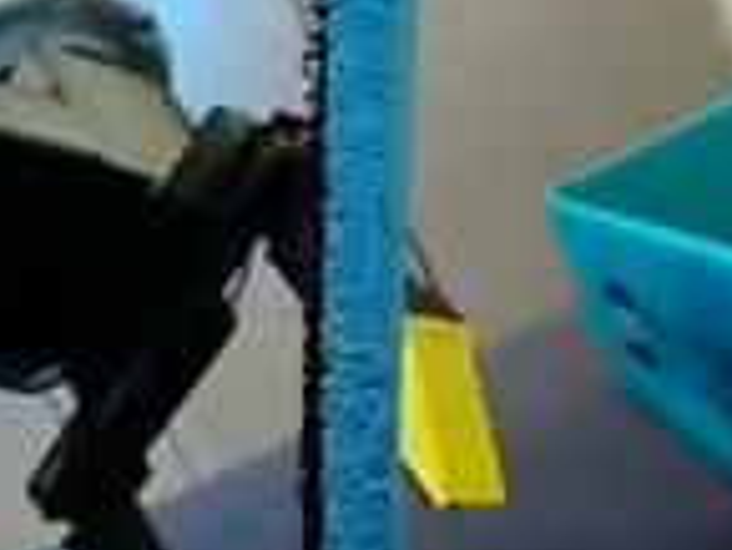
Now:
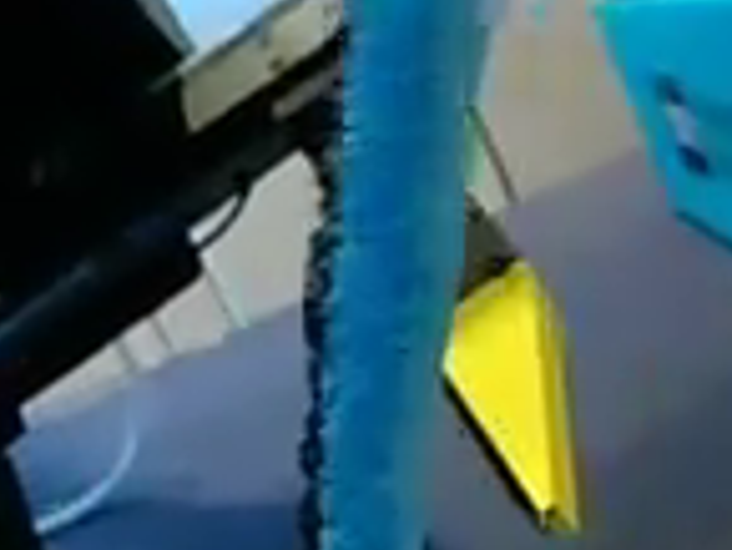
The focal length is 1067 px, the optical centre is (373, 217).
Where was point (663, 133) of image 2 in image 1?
[611, 324]
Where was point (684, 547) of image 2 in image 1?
out of view
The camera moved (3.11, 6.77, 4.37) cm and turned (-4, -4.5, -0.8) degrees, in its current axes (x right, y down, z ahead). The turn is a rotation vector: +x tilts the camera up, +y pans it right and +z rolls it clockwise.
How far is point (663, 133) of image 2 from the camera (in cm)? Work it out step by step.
In image 1: (611, 324)
Lens distortion: too large to triangulate
Depth ≈ 58.7 cm
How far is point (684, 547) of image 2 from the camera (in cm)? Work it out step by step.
In image 1: out of view, so can't triangulate
Depth ≈ 31.6 cm
